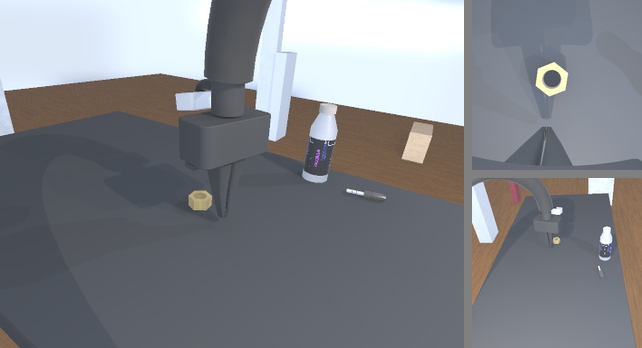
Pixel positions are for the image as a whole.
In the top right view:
dist the point at <562, 17> to the point at <599, 31> (cm): 4.9
the point at <510, 82> depth value (cm): 14.9
depth reading for the point at <599, 31> (cm): 14.5
